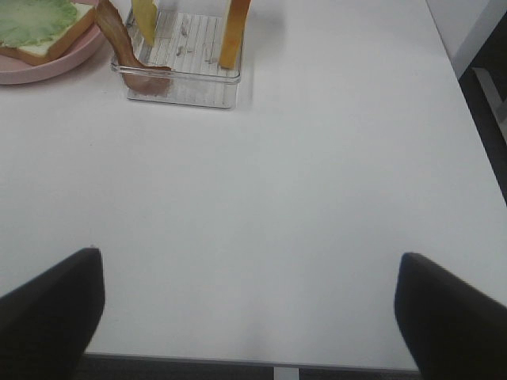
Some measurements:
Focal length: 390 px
Query: Does the plate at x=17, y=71 lie on the left-hand or right-hand side of the gripper? Tell me briefly.
Result: Easy: left.
Query: Determine if the end effector, advanced 20 inches along its pointing direction, would still be short of the plate.
Result: no
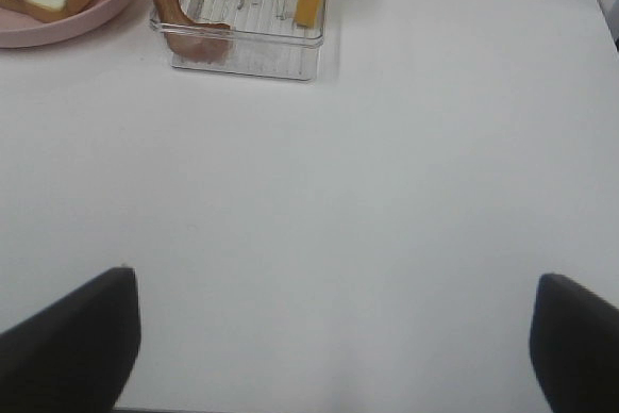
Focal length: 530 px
Query: Does the plate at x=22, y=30 lie on the left-hand or right-hand side of the gripper? Tell me briefly.
Result: Easy: left.
Query: Determine if the end effector, advanced 20 inches along its pointing direction, would still be short of the plate.
Result: no
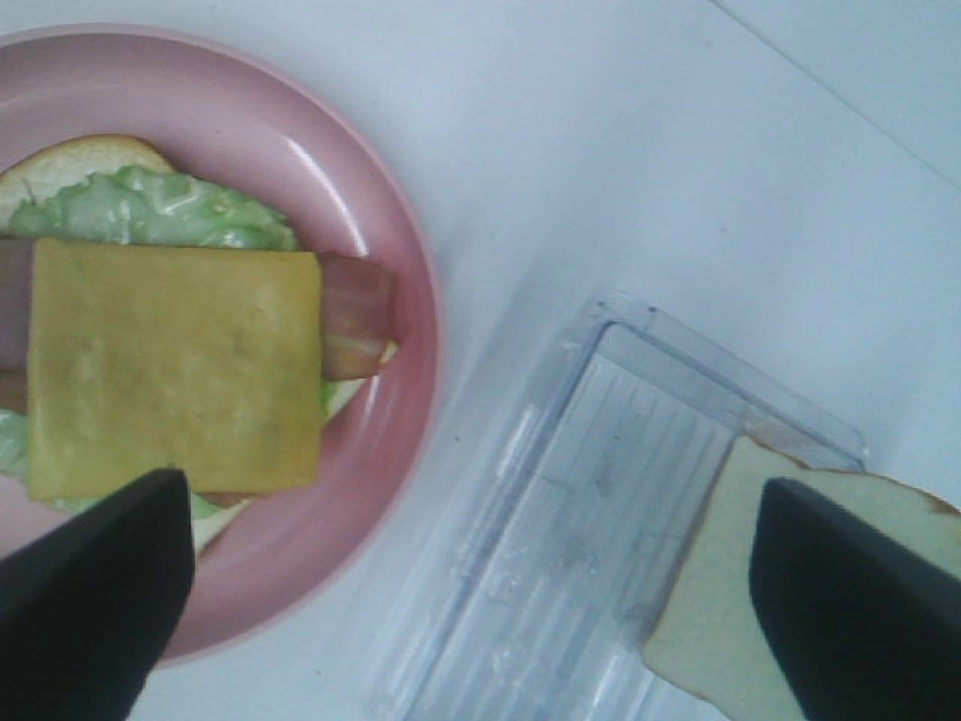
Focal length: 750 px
Query: Does the plate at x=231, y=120 lie on the left-hand or right-hand side of the gripper? Tell me briefly.
Result: Easy: left.
Query: Determine if the end effector, advanced 3 inches along its pointing direction, would still be short of the plate.
Result: yes
